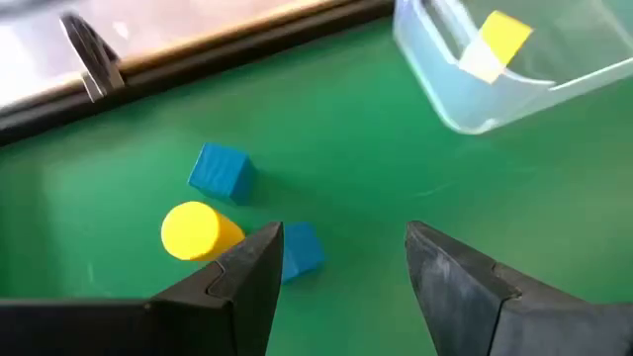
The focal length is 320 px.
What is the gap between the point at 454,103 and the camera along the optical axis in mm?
221

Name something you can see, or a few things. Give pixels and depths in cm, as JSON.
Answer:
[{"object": "yellow cylinder", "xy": [198, 230], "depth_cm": 16.1}]

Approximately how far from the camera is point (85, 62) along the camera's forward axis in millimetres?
223

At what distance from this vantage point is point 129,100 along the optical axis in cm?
24.7

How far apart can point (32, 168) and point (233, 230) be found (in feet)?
0.585

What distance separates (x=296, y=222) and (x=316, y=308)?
0.058m

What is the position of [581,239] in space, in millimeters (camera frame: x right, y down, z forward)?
(179, 40, 216)

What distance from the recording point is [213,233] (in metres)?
0.160

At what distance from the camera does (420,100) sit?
0.820 ft

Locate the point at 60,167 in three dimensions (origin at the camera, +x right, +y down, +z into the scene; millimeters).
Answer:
(-193, -10, 237)

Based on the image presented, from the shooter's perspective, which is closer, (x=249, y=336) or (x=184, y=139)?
(x=249, y=336)

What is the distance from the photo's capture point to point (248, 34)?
25.4 centimetres

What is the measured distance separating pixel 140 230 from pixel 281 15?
0.638 ft

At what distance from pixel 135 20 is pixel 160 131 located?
4.38 inches

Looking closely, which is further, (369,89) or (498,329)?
(369,89)

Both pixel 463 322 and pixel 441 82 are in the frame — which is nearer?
pixel 463 322

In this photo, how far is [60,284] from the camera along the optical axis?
21.2 centimetres

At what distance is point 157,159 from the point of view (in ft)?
0.779
